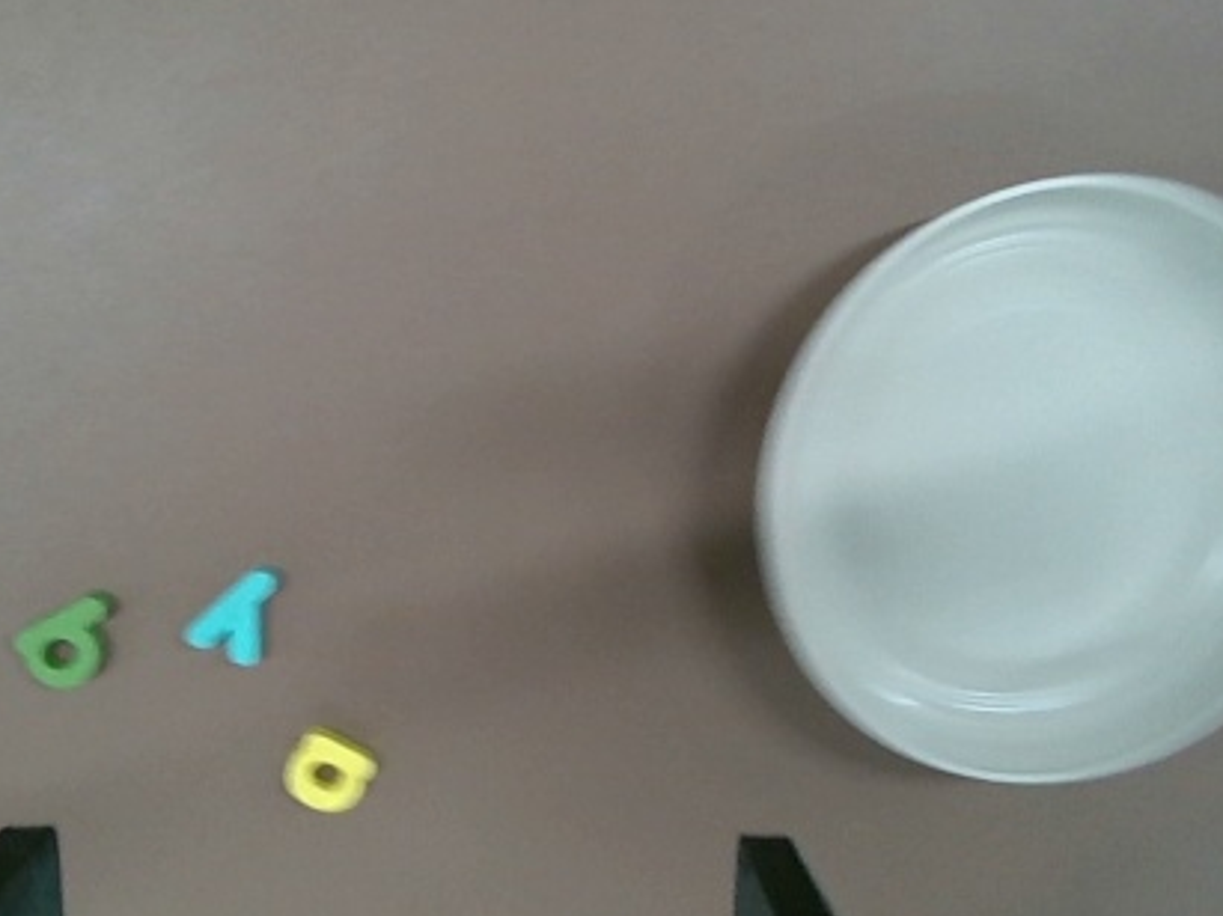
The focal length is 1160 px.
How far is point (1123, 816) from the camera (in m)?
0.413
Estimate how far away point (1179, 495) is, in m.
0.388
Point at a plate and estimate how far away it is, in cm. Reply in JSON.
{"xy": [1066, 462], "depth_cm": 38.5}
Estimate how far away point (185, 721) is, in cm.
39.2
